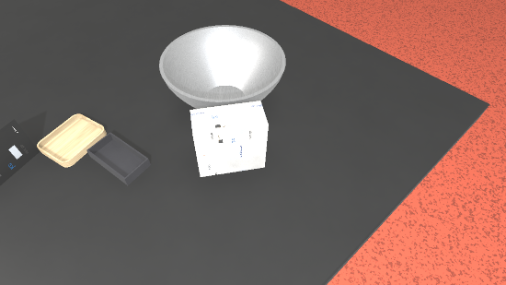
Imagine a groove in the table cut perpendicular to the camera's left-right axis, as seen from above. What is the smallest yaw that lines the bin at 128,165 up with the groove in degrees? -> 57 deg
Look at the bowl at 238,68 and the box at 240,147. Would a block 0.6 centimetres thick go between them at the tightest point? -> yes
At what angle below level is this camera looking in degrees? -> 51 deg
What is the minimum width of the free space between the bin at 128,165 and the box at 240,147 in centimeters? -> 5.7 centimetres
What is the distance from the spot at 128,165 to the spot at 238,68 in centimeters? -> 20.6 centimetres
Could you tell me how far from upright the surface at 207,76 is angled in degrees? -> 42 deg
